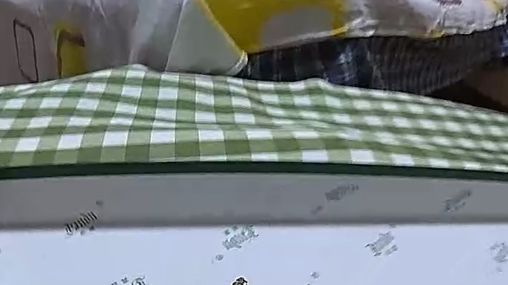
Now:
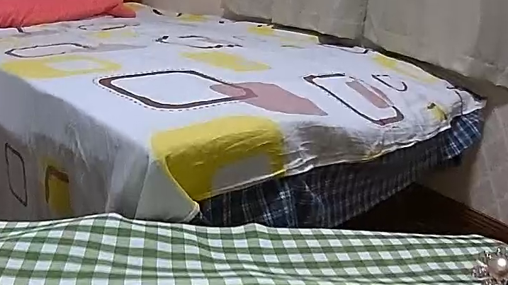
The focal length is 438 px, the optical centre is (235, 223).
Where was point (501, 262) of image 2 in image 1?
moved
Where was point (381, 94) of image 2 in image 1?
out of view
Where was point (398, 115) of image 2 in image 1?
out of view
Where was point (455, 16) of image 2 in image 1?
out of view
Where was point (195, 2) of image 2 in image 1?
out of view
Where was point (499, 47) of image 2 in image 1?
out of view
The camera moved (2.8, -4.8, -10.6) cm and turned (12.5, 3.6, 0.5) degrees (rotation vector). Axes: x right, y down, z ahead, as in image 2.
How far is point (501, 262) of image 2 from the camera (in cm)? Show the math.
Match in image 1: it moved, so can't triangulate
Estimated depth ≈ 13.6 cm
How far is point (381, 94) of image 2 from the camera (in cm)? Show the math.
Match in image 1: out of view, so can't triangulate
Estimated depth ≈ 109.6 cm
